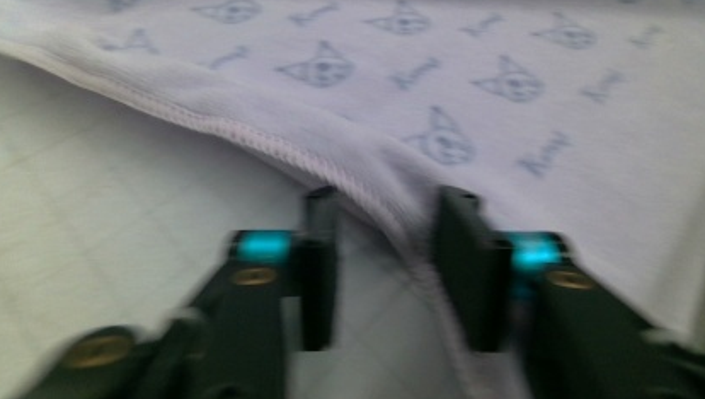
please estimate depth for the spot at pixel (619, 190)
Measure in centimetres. Relative to the camera, the spot at pixel (619, 190) sits at a depth of 13.2 cm.
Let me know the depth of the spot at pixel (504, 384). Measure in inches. Along the camera's viewing axis, the spot at pixel (504, 384) is 3.1 in out.
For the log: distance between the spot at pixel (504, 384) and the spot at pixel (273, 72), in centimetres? Going straight from the spot at pixel (504, 384) to the spot at pixel (273, 72) covers 13.5 cm.
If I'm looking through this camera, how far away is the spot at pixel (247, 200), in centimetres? The spot at pixel (247, 200) sits 11.7 cm from the camera.
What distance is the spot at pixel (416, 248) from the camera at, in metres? From where the picture was taken, the spot at pixel (416, 248) is about 0.095 m away.
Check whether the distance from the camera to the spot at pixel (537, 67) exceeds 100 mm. yes
